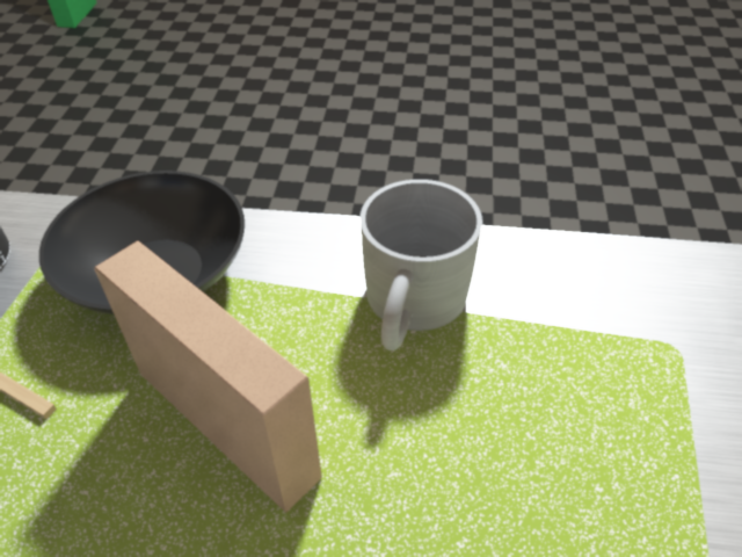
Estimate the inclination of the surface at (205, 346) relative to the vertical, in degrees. 90
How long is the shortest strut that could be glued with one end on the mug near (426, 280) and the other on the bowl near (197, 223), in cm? 7.9
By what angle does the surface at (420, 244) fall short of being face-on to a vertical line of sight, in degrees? 86
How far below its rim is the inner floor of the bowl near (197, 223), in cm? 3.5
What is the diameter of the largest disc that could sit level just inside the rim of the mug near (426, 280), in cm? 6.8
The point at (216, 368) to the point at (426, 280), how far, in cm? 14.6
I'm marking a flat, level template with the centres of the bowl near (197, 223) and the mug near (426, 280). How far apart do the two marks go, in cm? 18.2
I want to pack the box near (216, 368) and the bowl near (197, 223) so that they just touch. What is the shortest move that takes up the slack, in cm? 0.6
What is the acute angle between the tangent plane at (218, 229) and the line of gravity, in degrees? 47
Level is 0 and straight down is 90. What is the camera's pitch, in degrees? 47
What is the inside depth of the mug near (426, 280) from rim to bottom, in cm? 6.4
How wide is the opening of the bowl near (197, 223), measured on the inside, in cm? 12.7
